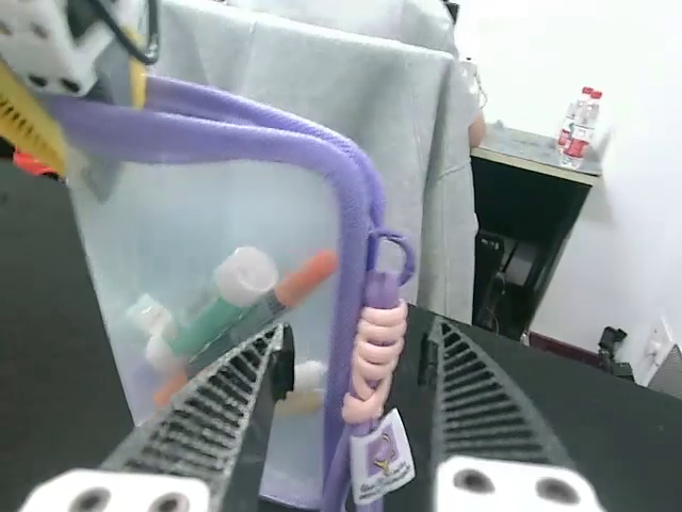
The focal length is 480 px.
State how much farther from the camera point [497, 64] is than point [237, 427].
155.4 centimeters

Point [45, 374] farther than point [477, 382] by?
21.5 centimeters

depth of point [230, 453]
8.8 centimeters

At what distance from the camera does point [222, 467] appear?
8.5 centimeters

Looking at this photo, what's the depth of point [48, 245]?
45.7 centimeters

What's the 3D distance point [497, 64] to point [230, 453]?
178.8 centimeters

